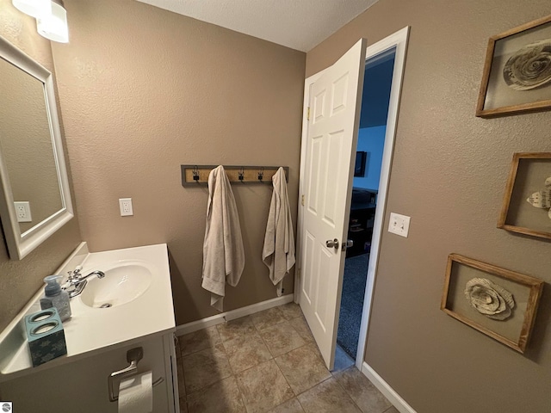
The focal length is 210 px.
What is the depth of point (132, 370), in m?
0.74
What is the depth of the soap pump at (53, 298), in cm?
75.4
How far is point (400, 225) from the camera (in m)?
1.17
